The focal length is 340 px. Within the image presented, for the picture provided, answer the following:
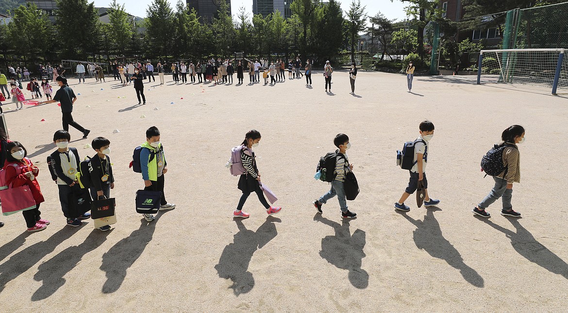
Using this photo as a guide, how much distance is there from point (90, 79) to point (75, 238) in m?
30.9

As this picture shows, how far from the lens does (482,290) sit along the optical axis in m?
3.46

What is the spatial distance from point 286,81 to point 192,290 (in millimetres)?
23207

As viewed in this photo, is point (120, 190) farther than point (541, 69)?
No

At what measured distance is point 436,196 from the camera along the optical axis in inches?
223

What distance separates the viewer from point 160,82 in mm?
25859

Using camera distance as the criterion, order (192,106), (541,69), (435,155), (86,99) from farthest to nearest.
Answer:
(541,69), (86,99), (192,106), (435,155)

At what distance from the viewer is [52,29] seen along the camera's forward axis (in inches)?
1633

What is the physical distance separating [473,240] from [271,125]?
7.23 m

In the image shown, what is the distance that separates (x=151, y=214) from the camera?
4.95 metres

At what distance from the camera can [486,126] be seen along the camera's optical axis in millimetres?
10172

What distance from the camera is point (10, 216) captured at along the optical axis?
5168 millimetres

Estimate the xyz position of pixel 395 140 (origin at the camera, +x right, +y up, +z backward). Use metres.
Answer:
(2.89, 0.41, -8.78)

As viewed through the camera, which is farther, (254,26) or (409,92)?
(254,26)

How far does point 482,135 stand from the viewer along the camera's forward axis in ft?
30.2

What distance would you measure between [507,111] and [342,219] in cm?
1083

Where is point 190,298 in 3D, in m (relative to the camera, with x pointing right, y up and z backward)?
(-0.95, -1.43, -3.43)

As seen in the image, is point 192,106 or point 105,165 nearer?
point 105,165

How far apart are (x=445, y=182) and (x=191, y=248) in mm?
4585

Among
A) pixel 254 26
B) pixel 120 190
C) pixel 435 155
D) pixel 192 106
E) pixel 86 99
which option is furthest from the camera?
pixel 254 26

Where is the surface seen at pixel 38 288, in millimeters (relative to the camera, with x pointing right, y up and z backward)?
(-2582, -1384, -3568)

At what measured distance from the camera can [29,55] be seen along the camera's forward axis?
39.8 metres

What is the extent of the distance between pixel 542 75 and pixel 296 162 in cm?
2265
